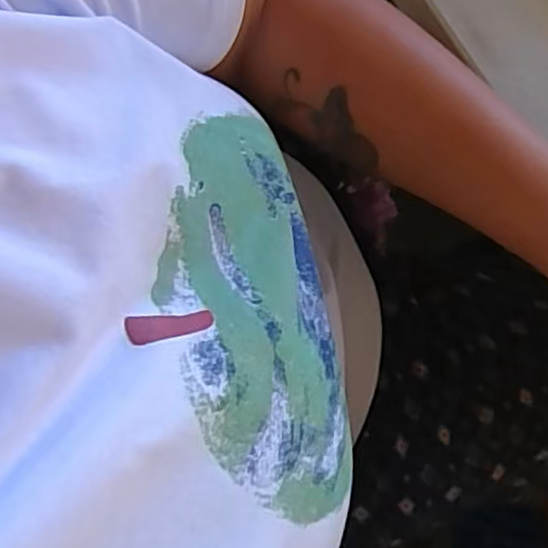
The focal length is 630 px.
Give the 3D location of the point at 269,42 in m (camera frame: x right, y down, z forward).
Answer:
(-0.002, -0.115, 0.303)

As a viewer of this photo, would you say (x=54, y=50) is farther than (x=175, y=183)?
No

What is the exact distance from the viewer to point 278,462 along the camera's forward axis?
0.25 meters

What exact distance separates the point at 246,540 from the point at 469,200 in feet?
0.57

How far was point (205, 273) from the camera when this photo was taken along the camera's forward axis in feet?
0.81

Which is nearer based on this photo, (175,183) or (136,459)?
(136,459)

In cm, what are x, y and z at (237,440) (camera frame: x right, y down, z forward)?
(-1.0, 5.3, 23.6)

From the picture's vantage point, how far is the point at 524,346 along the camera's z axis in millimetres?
484

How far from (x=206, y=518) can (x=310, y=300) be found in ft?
0.31

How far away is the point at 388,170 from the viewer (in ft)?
1.05

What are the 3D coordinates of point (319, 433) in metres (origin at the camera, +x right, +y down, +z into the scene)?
(0.020, 0.059, 0.265)

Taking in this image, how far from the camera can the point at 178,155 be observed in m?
0.24

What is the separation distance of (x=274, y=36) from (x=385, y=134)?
74mm

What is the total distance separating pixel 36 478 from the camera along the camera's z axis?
194 millimetres

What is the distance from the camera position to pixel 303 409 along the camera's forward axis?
257 mm

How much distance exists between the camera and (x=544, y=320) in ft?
1.63

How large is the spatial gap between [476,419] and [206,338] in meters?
0.29

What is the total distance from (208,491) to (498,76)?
264mm

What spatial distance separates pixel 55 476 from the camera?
196 mm

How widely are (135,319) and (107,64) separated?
0.289ft
